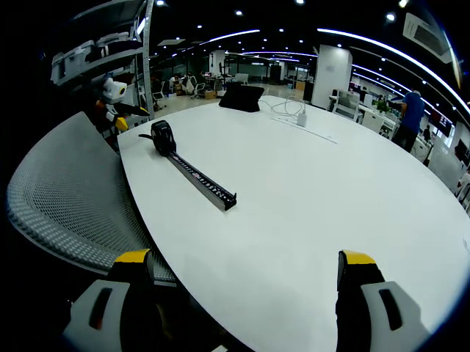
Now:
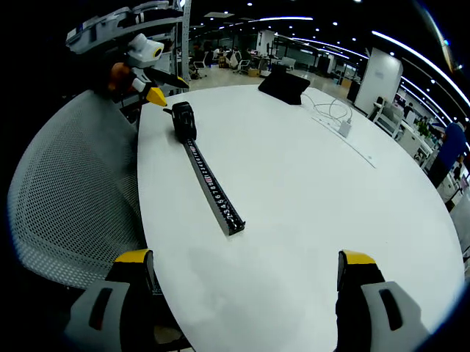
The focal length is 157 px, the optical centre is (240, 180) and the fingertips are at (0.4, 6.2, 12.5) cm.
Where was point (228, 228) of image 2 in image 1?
[223, 205]
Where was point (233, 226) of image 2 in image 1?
[227, 202]
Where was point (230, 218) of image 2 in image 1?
[223, 196]
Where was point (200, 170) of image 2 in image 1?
[187, 170]
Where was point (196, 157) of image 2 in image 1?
[180, 162]
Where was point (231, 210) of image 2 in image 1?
[222, 191]
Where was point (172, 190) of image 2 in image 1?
[165, 190]
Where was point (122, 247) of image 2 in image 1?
[128, 233]
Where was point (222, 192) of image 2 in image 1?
[211, 180]
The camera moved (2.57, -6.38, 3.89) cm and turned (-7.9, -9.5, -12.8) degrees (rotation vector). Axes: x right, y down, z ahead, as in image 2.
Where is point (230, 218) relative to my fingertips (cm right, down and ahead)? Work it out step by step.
Same point in image 1: (223, 196)
Lens distortion: small
Corrected for the turn = (223, 196) rotated by (7.9, 9.5, 12.8) degrees = (248, 173)
Shift in y = 173 - 218 = -45 px
Pixels from centre = 173 - 180 = -7 px
Depth = (focal length × move down - pixels from centre × move ahead) / shift = (157 × (-6.38) - (-7) × 3.89) / (-45) = (-1001.66 - (-27.23)) / (-45) = -974.43 / (-45) = 21.7 cm
Right of the camera ≈ -1.3 cm
Down from the camera ≈ 5.4 cm
Offset = (right, down, depth) - fingertips = (-1.3, 5.4, 21.7) - (0.4, 6.2, 12.5) = (-1.7, -0.8, 9.2) cm
Would the fingertips close on that exact spot? no
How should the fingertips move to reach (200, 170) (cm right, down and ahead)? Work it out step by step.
Same point in image 1: (187, 170)
Lens distortion: small
Corrected for the turn = (187, 170) rotated by (7.9, 9.5, 12.8) degrees = (219, 140)
Shift in y = 140 - 170 = -30 px
Pixels from centre = 140 - 180 = -40 px
Depth = (focal length × move down - pixels from centre × move ahead) / shift = (157 × (-6.38) - (-40) × 3.89) / (-30) = (-1001.66 - (-155.6)) / (-30) = -846.06 / (-30) = 28.2 cm
Right of the camera = (x - centre x) × depth / focal length = (200 - 240) × 28.2 / 157 = -7.2 cm
Down from the camera = (y - centre y) × depth / focal length = (170 - 180) × 28.2 / 157 = -1.8 cm
Offset = (right, down, depth) - fingertips = (-7.2, -1.8, 28.2) - (0.4, 6.2, 12.5) = (-7.6, -8.0, 15.7) cm
Would the fingertips close on that exact spot? no
